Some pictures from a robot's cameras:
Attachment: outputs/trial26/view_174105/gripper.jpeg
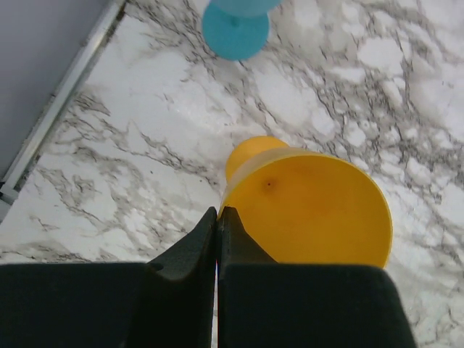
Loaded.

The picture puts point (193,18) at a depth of 30.8 cm.
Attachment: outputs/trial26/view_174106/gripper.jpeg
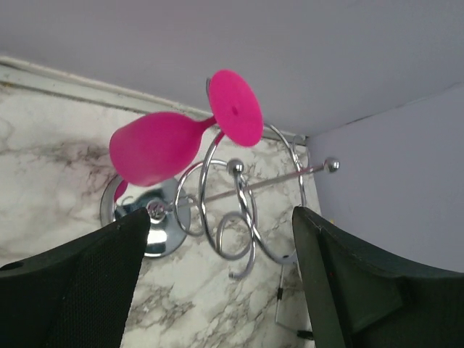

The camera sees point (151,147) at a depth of 29.8 cm.
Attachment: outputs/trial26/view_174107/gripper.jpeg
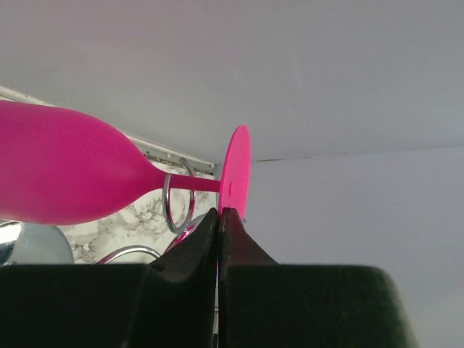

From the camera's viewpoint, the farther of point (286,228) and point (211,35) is point (286,228).
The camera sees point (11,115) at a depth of 13.4 cm.
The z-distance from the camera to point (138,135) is 51.9 cm.
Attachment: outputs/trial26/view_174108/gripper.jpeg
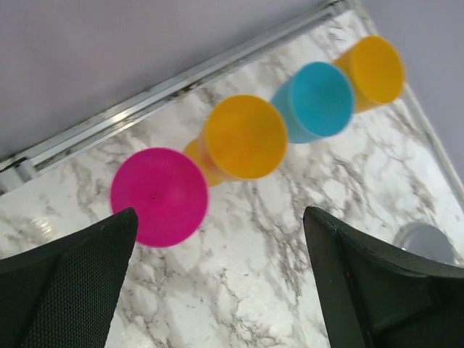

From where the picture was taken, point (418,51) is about 53.6 cm away.
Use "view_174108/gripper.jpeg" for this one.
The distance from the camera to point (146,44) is 30.8 cm.
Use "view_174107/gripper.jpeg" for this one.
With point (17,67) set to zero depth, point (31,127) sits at -13.7 cm.
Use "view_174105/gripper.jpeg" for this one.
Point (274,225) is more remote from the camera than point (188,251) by 10.4 cm.
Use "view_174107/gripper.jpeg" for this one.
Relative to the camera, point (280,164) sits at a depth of 88.5 cm.
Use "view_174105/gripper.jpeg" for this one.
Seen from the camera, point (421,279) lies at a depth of 35.4 cm.
